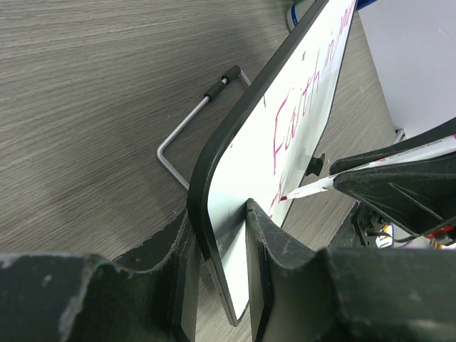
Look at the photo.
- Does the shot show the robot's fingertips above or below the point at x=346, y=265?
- above
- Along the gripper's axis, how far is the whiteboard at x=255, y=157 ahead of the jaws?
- around 0.009 meters
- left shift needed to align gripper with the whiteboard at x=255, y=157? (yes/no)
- no
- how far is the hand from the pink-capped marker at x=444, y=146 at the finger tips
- around 0.160 meters
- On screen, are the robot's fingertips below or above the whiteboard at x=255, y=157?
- below
